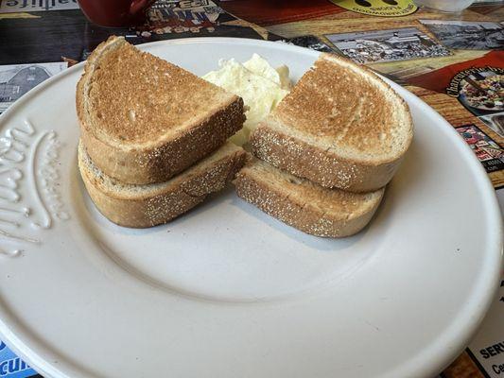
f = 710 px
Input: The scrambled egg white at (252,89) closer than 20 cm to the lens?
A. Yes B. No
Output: B
